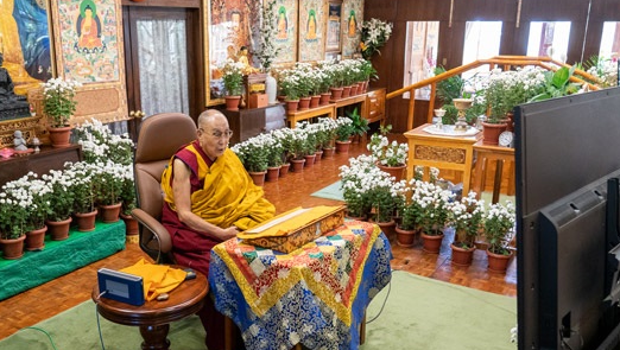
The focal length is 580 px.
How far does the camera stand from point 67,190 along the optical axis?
4295 millimetres

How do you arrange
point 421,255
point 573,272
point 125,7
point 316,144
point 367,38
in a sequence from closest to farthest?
1. point 573,272
2. point 421,255
3. point 125,7
4. point 316,144
5. point 367,38

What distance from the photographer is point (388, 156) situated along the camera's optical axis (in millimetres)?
5723

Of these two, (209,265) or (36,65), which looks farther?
(36,65)

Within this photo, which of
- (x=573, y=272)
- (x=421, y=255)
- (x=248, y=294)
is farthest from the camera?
(x=421, y=255)

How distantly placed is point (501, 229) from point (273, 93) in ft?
12.8

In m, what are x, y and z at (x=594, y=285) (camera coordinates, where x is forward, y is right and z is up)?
(1.05, 0.50, -0.19)

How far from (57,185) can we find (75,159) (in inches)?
22.3

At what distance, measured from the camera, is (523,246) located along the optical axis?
859mm

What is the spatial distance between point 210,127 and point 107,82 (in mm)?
2746

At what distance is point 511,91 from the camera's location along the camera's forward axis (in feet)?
15.4

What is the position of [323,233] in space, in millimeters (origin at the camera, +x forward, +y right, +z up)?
(2956, 68, -299)

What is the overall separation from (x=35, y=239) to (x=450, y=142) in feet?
11.4

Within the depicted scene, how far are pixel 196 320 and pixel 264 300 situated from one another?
1105 millimetres

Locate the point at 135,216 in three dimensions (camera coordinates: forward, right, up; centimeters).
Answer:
(330, -102, -24)

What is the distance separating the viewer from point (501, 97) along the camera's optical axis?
472cm

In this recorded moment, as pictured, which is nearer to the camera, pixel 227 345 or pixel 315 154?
pixel 227 345

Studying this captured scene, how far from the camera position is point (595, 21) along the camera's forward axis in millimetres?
8899

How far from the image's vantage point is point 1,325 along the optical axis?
135 inches

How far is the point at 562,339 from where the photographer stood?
95 centimetres

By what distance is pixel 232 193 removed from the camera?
3400mm

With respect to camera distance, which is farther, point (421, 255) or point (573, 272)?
point (421, 255)

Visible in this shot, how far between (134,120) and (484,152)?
3.49 metres
